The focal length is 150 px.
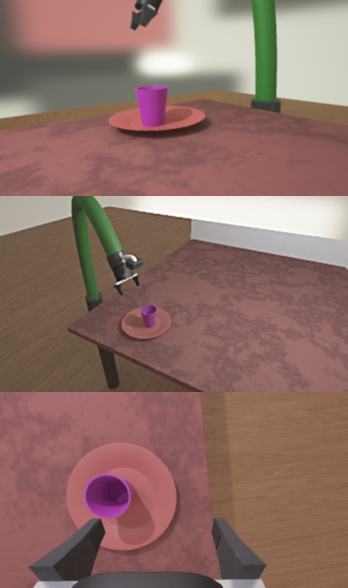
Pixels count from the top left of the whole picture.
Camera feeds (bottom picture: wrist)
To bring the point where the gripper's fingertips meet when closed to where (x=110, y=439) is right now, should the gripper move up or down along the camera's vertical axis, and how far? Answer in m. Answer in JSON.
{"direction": "up", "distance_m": 0.136}

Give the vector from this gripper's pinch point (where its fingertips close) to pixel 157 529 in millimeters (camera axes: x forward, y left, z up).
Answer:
(228, 25, -61)

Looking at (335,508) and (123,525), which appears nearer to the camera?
(123,525)

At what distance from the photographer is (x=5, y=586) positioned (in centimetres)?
35.1

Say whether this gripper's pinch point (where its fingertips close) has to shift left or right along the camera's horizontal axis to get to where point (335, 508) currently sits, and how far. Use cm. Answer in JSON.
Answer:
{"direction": "right", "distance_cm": 127.9}

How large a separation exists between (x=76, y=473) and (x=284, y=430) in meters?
1.356

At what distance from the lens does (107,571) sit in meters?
0.362

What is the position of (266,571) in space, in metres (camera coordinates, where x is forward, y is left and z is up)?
(1.222, -0.737, -0.647)

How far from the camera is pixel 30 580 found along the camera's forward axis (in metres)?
0.353

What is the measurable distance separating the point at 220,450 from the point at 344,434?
37.86 inches

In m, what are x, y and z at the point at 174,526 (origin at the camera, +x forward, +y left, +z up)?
(0.362, -0.002, -0.085)

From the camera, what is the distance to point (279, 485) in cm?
116.2

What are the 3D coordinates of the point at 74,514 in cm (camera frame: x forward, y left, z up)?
(32.6, 21.1, -5.3)

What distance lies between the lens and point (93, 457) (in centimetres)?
31.9

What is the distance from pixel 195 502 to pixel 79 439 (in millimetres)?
290

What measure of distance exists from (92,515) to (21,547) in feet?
0.589

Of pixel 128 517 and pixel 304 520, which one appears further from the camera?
pixel 304 520

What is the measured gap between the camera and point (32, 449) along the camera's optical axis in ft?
1.073

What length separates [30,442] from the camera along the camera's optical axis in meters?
0.325

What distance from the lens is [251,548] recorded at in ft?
3.924

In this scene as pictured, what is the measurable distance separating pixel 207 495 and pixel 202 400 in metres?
0.960

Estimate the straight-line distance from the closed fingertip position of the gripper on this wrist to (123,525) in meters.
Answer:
0.263

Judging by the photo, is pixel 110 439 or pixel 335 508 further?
pixel 335 508

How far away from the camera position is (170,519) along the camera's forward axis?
0.338 meters

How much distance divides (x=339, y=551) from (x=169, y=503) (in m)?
1.693
